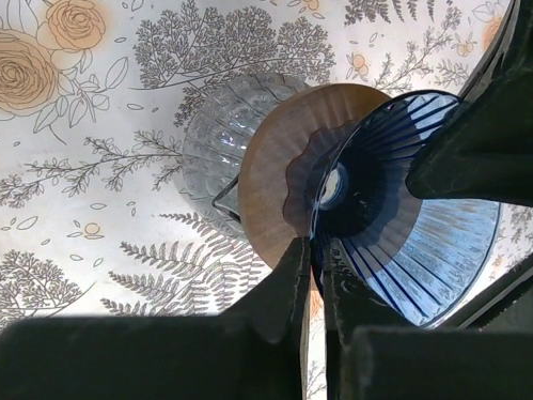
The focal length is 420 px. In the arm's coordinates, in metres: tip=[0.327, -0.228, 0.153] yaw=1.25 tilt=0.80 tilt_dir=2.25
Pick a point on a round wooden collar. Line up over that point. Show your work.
Round wooden collar: pixel (268, 162)
Spot straight below the gripper: (274, 220)
Offset right in the picture: about -0.002 m
Offset up in the picture: about 0.025 m
Picture right, in the arm's axes = (cos(yaw), sin(yaw)) = (cos(1.25), sin(1.25)) = (0.315, 0.949)
Picture up, in the arm's axes = (-sin(yaw), cos(yaw)) = (-0.949, 0.315)
Move = offset right * picture right + offset up * picture up = -0.002 * (0.315, 0.949) + 0.025 * (-0.949, 0.315) = (-0.024, 0.006) m
New position = tip + move = (0.327, -0.228) + (-0.024, 0.006) = (0.303, -0.222) m
Length of the move = sqrt((-0.024)^2 + 0.006^2) = 0.025 m
Lined up before the move (within 0.02 m)? 0.025 >= 0.02, so no
